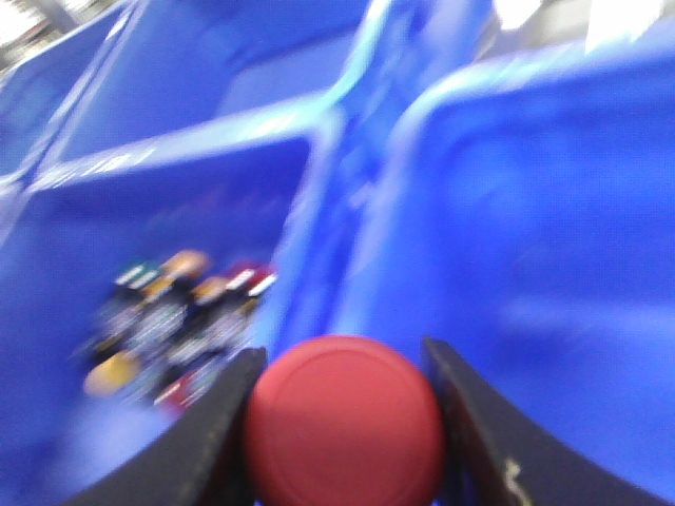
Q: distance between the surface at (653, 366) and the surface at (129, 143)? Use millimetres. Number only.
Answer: 607
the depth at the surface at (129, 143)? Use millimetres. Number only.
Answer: 666
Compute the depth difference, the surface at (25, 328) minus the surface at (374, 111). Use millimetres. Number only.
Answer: 213
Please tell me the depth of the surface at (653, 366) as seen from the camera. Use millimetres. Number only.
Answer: 310
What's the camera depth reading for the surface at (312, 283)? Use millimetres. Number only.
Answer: 288
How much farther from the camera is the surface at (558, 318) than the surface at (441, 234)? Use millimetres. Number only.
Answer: 65
